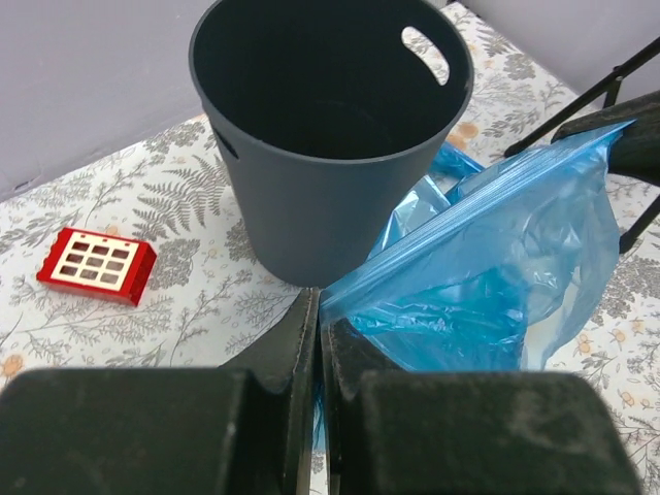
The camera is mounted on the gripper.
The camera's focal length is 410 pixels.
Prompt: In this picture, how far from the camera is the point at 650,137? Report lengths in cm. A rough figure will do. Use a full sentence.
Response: The distance between the lens and the point at 650,137 is 12 cm.

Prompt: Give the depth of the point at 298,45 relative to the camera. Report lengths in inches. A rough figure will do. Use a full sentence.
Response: Measured from the camera, the point at 298,45 is 14 in away.

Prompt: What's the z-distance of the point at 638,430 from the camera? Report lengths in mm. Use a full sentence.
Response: Measured from the camera, the point at 638,430 is 409 mm away.

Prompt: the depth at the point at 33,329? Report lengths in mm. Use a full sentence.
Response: The point at 33,329 is at a depth of 415 mm.

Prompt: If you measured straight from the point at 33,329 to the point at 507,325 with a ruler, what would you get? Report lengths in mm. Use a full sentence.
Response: distance from the point at 33,329 to the point at 507,325 is roughly 452 mm

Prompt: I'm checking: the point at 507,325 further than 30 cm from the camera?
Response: nope

